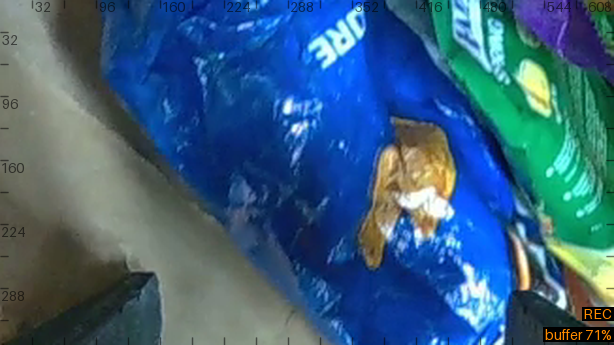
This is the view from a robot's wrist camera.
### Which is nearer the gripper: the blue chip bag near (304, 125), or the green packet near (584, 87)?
Between the green packet near (584, 87) and the blue chip bag near (304, 125), the end-of-arm tool is nearest to the blue chip bag.

